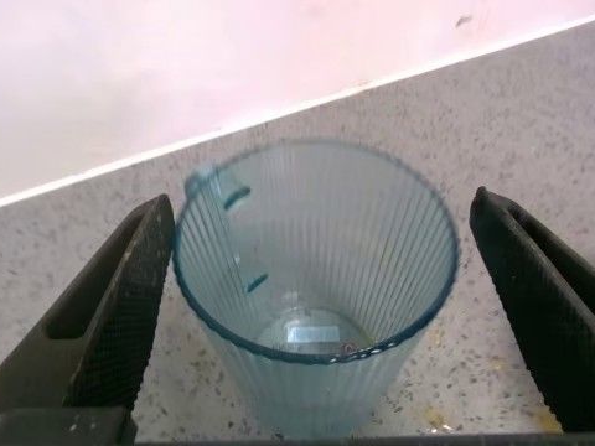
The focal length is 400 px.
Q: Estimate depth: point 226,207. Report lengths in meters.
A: 0.143 m
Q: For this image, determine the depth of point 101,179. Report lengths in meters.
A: 0.291 m
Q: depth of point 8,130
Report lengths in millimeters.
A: 251 mm
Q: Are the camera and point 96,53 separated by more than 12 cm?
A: yes
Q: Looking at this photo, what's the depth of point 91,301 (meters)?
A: 0.081 m
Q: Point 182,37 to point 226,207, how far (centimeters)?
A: 17.9 cm
